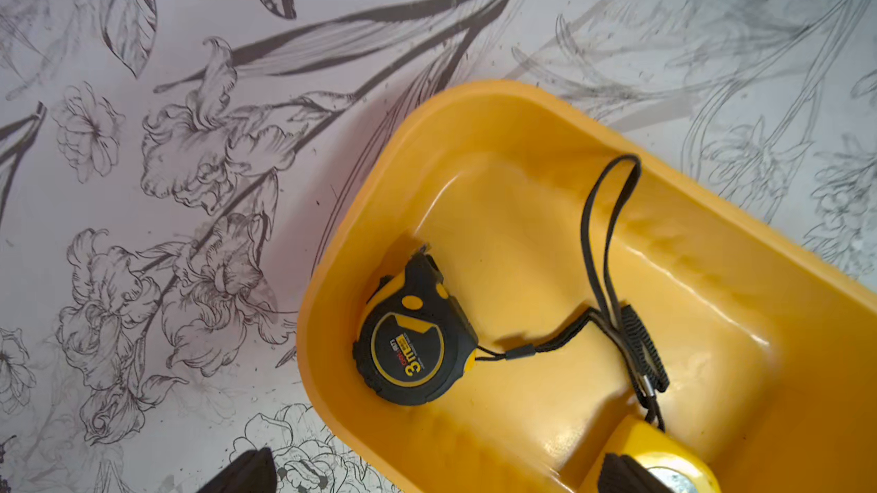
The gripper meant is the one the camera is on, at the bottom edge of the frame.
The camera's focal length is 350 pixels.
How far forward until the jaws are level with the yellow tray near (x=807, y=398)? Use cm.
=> 6.6 centimeters
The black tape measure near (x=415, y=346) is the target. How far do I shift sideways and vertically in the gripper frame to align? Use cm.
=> left by 1.4 centimeters; down by 2.5 centimeters
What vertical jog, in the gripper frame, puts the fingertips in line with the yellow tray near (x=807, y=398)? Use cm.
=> down by 4.1 centimeters
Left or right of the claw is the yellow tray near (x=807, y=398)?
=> right
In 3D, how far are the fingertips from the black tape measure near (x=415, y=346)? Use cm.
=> 8.9 centimeters
